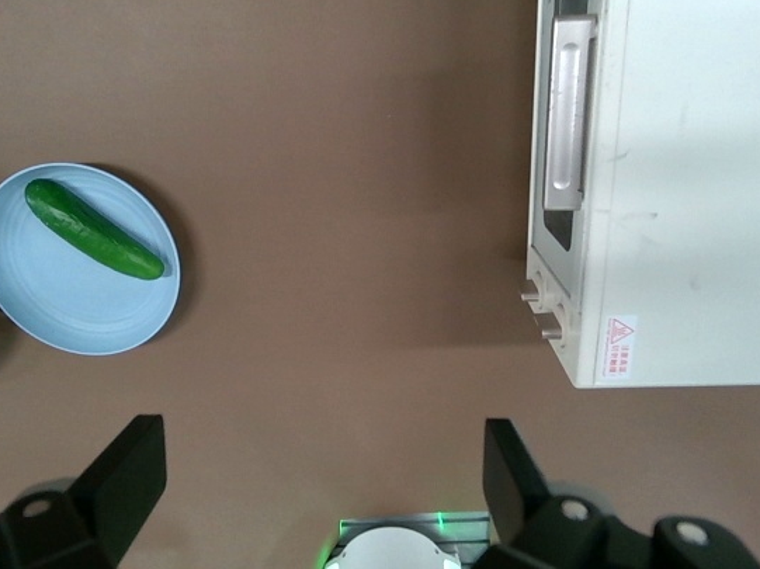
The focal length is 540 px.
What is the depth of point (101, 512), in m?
0.106
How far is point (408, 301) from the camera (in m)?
0.627
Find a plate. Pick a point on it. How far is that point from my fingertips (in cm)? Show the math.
Where the fingertips would meet: at (334, 418), depth ≈ 15.5 cm
Plate: at (73, 302), depth ≈ 62.8 cm
Ahead = object depth - fingertip depth = 62.8 - 15.5 = 47.3 cm
Right of the fingertips ≈ -33.4 cm
Down from the fingertips ≈ 2.9 cm
Straight-line distance = √(ahead² + right² + down²) = √(47.3² + (-33.4)² + 2.9²) = 58.0 cm
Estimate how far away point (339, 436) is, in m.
0.687
